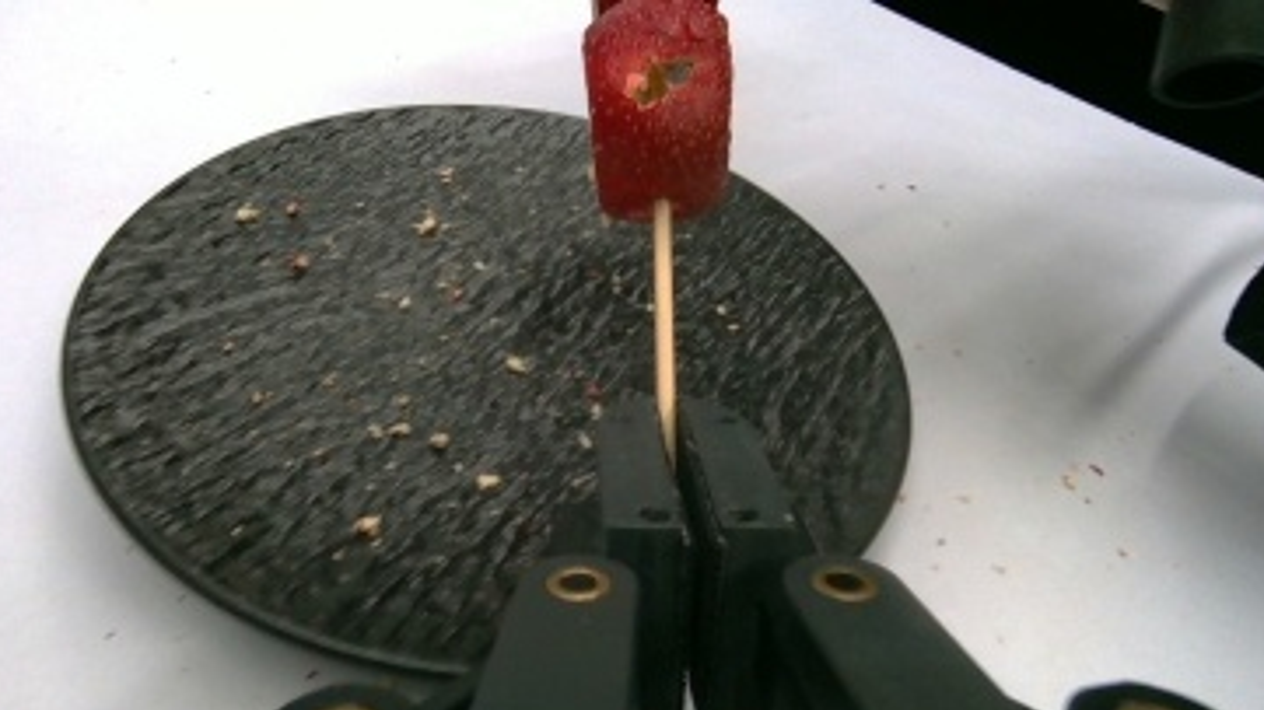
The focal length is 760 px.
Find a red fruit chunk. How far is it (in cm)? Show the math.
Position in the image: (656, 54)
Edge pixels: (589, 110), (730, 110)
Size in pixels = 730 − 589 = 141 px
Physical size ≈ 1.9 cm
Distance = focal length × physical size / size in pixels = 760 × 1.9 / 141 = 10.2 cm
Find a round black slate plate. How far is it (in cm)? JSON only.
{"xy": [257, 365], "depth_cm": 18.3}
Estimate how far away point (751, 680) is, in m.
0.08
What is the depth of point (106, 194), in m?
0.24
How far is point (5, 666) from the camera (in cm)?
14.1
